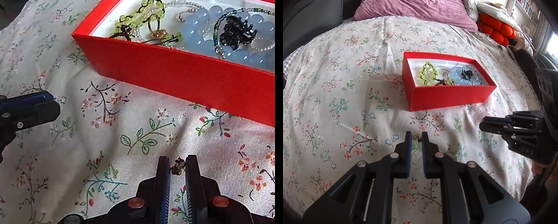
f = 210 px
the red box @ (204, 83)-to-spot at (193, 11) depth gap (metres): 0.031
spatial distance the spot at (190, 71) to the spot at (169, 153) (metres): 0.061
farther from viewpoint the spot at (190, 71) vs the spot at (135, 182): spot at (135, 182)
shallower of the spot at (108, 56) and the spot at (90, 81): spot at (108, 56)
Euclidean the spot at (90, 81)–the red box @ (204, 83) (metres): 0.121
